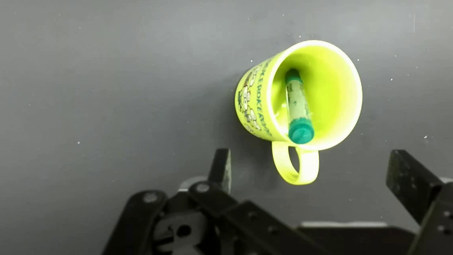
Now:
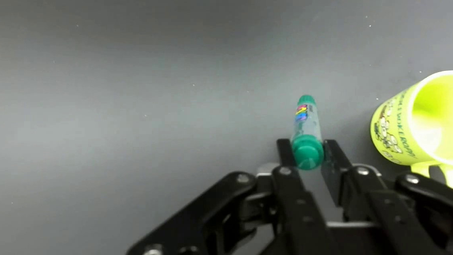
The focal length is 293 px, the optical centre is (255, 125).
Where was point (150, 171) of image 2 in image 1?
out of view
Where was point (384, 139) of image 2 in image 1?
[245, 111]
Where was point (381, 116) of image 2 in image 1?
[245, 85]
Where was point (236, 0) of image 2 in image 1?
out of view
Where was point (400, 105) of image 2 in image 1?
[262, 75]
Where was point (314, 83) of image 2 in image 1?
[171, 33]
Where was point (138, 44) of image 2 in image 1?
out of view
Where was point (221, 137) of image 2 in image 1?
[26, 93]
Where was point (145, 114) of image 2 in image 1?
out of view
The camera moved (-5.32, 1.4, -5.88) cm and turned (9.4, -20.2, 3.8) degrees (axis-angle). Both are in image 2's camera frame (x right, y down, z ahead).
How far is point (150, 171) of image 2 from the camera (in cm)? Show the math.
In image 1: out of view, so can't triangulate
Depth ≈ 35.3 cm
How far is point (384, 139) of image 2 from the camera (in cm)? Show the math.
In image 1: (245, 111)
Lens distortion: small
Corrected for the turn = (245, 111) rotated by (-9.4, 20.2, -3.8) degrees = (353, 157)
Parallax in x = 353 − 384 = -31 px
Pixels from centre = 353 − 255 = 98 px
Depth = (focal length × move right − pixels from centre × move ahead) ÷ parallax = (293 × (-5.32) − 98 × (-5.88)) ÷ (-31) = (-1558.76 − (-576.24)) ÷ (-31) = -982.52 ÷ (-31) = 31.7 cm
